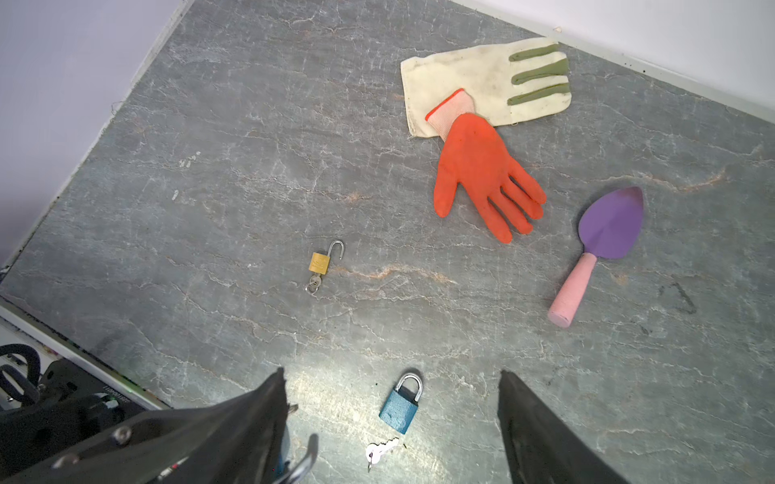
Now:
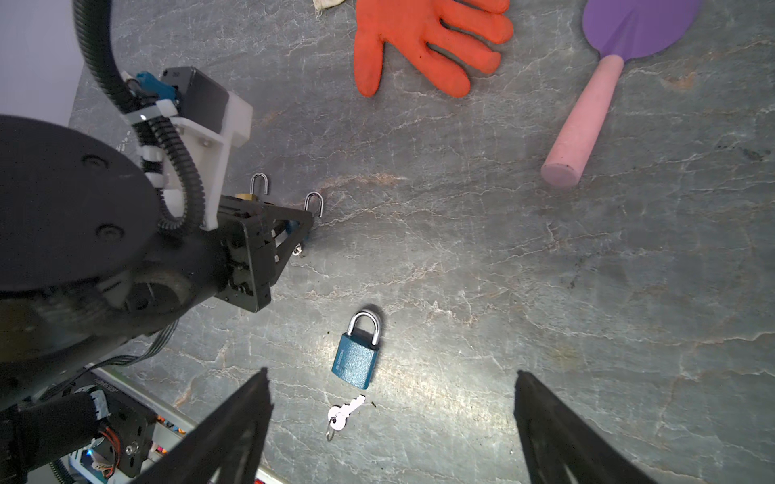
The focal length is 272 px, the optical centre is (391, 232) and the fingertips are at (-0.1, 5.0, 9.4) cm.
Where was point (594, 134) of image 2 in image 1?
[579, 300]
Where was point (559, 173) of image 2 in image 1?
[560, 320]
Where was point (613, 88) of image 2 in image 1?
[590, 274]
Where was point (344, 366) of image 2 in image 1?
[392, 414]
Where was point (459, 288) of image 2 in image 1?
[481, 371]
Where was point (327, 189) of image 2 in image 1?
[394, 272]
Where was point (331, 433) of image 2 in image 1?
[367, 465]
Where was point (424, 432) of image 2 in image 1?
[440, 471]
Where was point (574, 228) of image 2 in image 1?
[555, 348]
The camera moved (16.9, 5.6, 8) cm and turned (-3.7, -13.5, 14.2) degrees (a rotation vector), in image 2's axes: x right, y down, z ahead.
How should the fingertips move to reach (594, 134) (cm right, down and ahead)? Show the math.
In image 1: (579, 300)
Lens distortion: small
With the camera's turn undone = (579, 300) rotated by (3.7, 13.5, -14.2) degrees = (704, 228)
Disparity in x = 704 - 594 = 110 px
Pixels from centre = 704 - 391 = 313 px
Depth = (focal length × move right - pixels from centre × move ahead) / disparity = (272 × 16.9 - 313 × 8) / 110 = (4596.8 - 2504) / 110 = 2092.8 / 110 = 19.0 cm
Right of the camera ≈ 14.1 cm
Down from the camera ≈ -6.5 cm
Offset = (right, down, depth) - fingertips = (14.1, -6.5, 19.0) - (-0.1, 5.0, 9.4) = (14.2, -11.5, 9.6) cm
Is that point where the fingertips would close? no
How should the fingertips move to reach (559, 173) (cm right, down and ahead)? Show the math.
In image 1: (560, 320)
Lens distortion: small
With the camera's turn undone = (560, 320) rotated by (3.7, 13.5, -14.2) degrees = (681, 256)
Disparity in x = 681 - 559 = 122 px
Pixels from centre = 681 - 391 = 290 px
Depth = (focal length × move right - pixels from centre × move ahead) / disparity = (272 × 16.9 - 290 × 8) / 122 = (4596.8 - 2320) / 122 = 2276.8 / 122 = 18.7 cm
Right of the camera ≈ 11.5 cm
Down from the camera ≈ -3.8 cm
Offset = (right, down, depth) - fingertips = (11.5, -3.8, 18.7) - (-0.1, 5.0, 9.4) = (11.6, -8.8, 9.3) cm
Is that point where the fingertips would close? no
